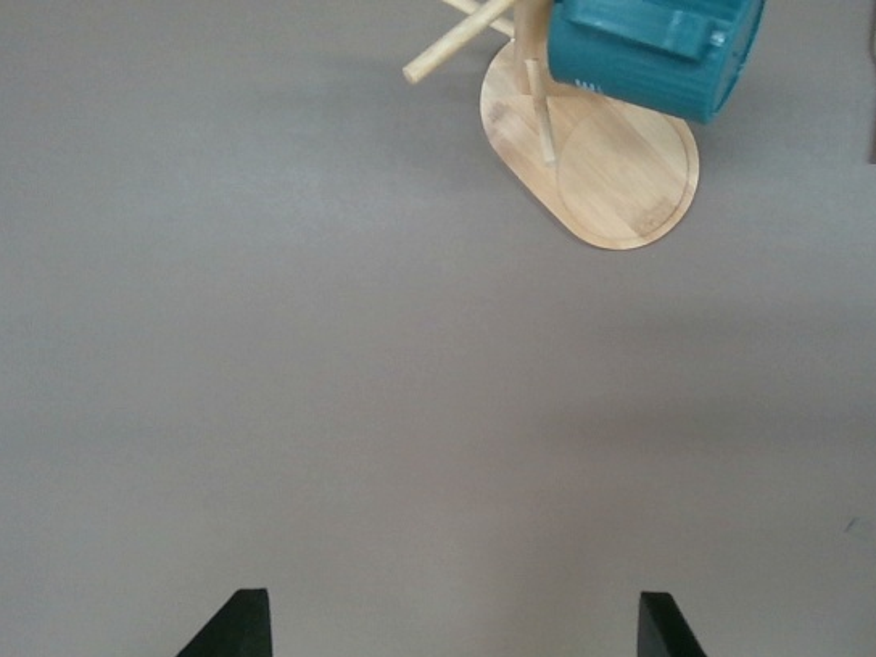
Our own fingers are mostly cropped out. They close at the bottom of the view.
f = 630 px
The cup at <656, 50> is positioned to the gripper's right.
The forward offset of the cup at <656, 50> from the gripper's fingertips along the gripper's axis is 0.17 m.
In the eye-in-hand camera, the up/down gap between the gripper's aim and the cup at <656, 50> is 0.22 m up.
